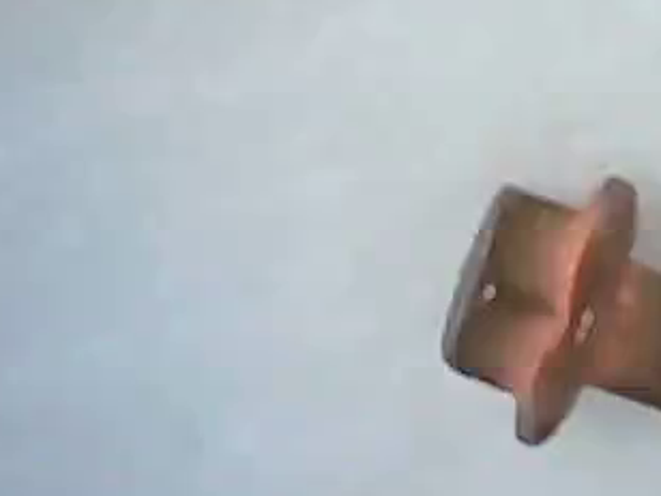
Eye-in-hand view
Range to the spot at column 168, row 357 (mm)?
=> 174 millimetres.
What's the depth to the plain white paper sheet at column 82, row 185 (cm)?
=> 18.4 centimetres.
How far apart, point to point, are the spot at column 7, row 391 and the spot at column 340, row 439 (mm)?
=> 58 millimetres.
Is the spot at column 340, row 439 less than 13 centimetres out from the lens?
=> Nope.
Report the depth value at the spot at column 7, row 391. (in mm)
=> 178 millimetres.
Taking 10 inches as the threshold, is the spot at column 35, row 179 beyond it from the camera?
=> Nope.
